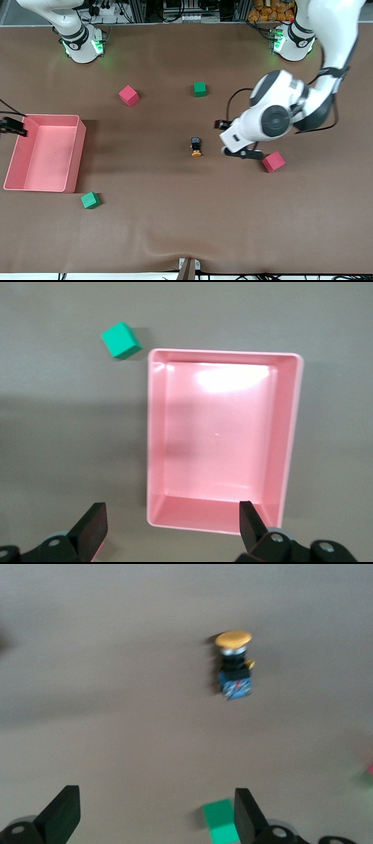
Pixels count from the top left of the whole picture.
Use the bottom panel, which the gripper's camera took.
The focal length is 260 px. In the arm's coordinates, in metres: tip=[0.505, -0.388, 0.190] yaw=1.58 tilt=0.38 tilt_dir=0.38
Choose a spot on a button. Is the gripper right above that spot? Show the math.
Button: at (233, 666)
Where the gripper would land: (143, 686)
Error right in the picture ≈ 0.110 m
Error up in the picture ≈ 0.028 m
Picture right, in the arm's axes = (cos(yaw), sin(yaw)) = (cos(1.58), sin(1.58)) = (-0.009, 1.000)
Picture up, in the arm's axes = (-sin(yaw), cos(yaw)) = (-1.000, -0.009)
Move = error right * picture right + error up * picture up = 0.110 * (-0.009, 1.000) + 0.028 * (-1.000, -0.009) = (-0.029, 0.110) m
New position = tip + move = (0.505, -0.388) + (-0.029, 0.110) = (0.476, -0.278) m
Length of the move = sqrt((-0.029)^2 + 0.110^2) = 0.114 m
Lined up (within 0.02 m)? 0.114 >= 0.02, so no
